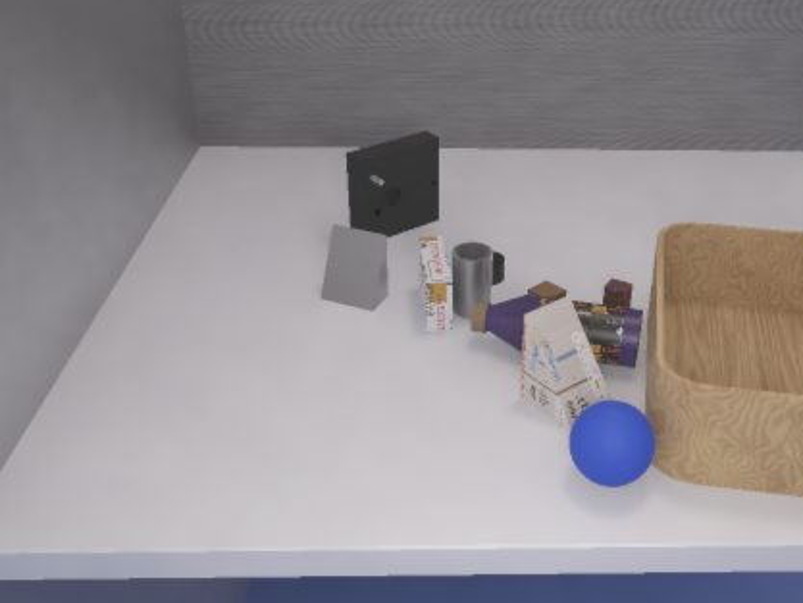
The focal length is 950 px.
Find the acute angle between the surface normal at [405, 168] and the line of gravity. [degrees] 90
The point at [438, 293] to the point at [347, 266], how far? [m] 0.115
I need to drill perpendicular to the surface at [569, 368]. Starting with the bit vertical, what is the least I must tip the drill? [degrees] 52
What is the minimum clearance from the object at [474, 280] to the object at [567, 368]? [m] 0.123
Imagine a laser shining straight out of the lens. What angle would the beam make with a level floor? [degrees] 31
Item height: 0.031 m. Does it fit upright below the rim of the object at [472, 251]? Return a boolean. True
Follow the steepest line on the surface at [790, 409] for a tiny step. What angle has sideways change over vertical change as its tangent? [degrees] 1
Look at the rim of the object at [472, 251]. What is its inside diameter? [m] 0.035
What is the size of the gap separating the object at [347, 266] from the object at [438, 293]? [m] 0.033
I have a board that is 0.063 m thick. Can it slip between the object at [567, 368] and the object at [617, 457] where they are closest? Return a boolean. False
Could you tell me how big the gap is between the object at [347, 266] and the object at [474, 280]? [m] 0.070
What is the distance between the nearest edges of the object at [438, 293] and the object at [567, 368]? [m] 0.122
